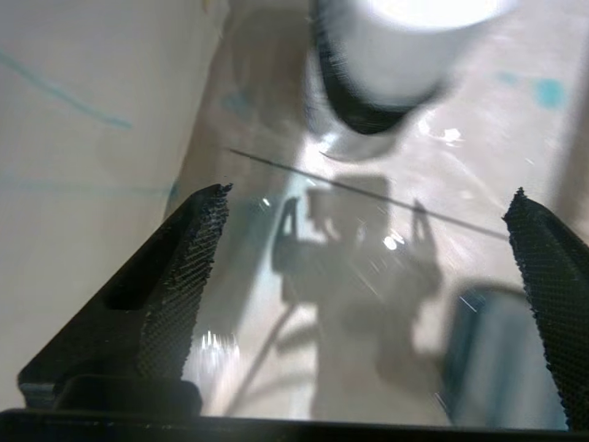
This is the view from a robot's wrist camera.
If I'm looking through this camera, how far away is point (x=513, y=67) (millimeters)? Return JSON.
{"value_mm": 332}

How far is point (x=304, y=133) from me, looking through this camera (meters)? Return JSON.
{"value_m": 0.335}

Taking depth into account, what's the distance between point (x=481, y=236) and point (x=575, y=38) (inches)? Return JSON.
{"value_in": 7.9}

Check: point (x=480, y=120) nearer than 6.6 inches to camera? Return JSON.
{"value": false}

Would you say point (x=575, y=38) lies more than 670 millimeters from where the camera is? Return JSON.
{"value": false}

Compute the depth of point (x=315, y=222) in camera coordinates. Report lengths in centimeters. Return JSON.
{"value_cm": 33.0}

